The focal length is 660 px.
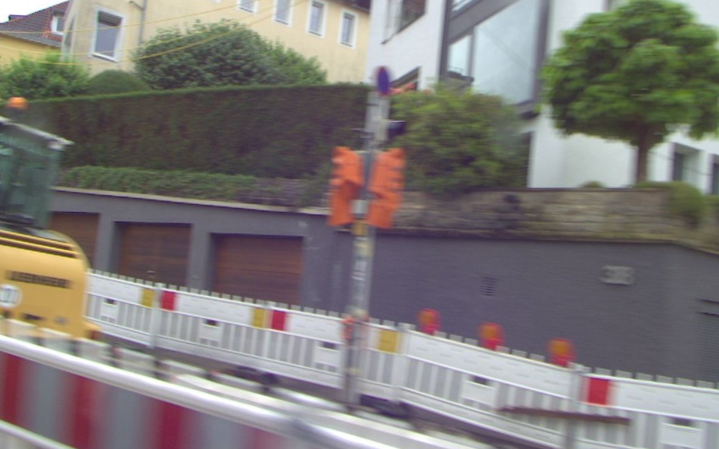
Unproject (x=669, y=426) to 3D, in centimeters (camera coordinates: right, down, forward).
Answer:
(338, 212, 716)

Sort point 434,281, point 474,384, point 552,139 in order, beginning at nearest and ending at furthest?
point 474,384 < point 434,281 < point 552,139

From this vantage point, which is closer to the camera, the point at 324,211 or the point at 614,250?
the point at 614,250

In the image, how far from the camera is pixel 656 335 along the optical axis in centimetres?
829

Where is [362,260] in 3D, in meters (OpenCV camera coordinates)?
(0.04, 0.46, 8.68)

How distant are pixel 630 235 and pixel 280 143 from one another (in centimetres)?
622

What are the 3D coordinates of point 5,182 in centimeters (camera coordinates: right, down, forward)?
(-394, -45, 737)

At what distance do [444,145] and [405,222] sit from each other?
1302 millimetres

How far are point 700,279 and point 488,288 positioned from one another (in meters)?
2.72

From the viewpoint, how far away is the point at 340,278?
35.0 feet

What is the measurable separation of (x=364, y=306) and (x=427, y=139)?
115 inches

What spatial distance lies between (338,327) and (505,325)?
2.35m

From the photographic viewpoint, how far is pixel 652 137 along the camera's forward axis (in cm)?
957

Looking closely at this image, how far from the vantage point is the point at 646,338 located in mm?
8341

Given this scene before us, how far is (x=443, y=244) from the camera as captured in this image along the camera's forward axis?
9.96 metres

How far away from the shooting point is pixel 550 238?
914cm

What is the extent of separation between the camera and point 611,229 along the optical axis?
896 cm

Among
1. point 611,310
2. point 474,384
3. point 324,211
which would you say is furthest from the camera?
point 324,211

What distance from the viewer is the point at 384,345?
859 cm

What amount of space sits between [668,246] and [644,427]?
236 cm

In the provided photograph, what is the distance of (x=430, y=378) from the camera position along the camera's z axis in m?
9.63

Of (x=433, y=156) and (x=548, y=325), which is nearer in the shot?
(x=548, y=325)
